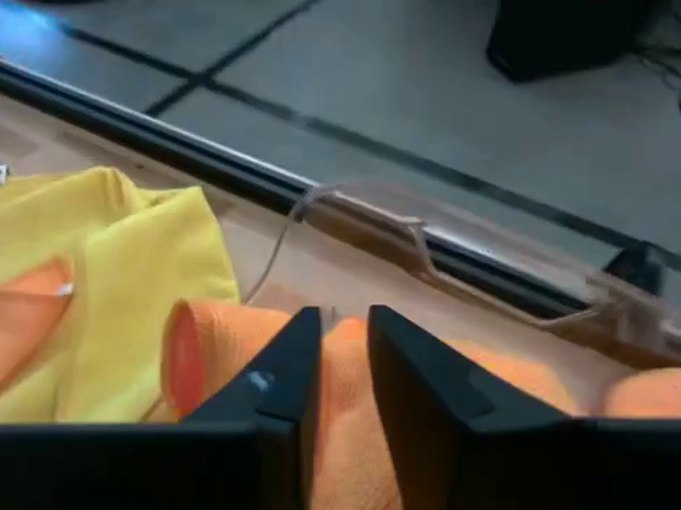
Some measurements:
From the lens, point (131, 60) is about 76 in away.
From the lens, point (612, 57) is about 84 in away.
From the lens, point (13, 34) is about 79 in away.
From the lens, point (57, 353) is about 9 in away.
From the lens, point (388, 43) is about 86 in away.
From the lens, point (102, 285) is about 9 in away.
